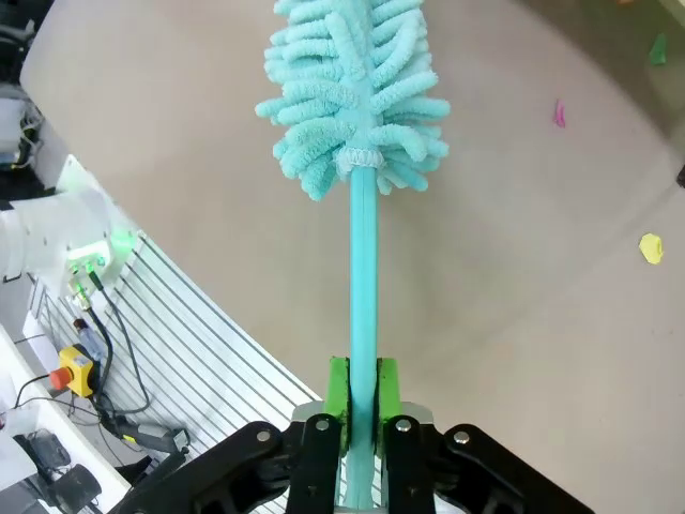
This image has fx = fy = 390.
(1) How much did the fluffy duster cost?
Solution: Can't tell from the photo.
(2) What's the depth to the spot at (171, 63)? Round it. Write numbers in words.
Solution: thirty-seven centimetres
(3) Which is further into the scene, the spot at (654, 330) or the spot at (366, 277)?
Solution: the spot at (654, 330)
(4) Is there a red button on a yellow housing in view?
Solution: Yes, there is.
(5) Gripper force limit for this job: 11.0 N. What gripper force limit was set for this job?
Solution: 11.0 N
(6) Straight-line distance, the spot at (654, 330) to the handle at (364, 288)? Round it. Write numbers in words.
Solution: thirty centimetres
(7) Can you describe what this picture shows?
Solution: A gripper with green finger pads holds a light turquoise fluffy duster above a beige floor with a few small colourful bits on it, while a white robot base, cables and a slatted white surface are at the left.
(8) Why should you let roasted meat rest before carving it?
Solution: Resting helps the meat hold on to its juices when it is cut.
(9) Which is nearest the camera out of the handle at (364, 288) and the spot at (593, 485)?
Solution: the handle at (364, 288)
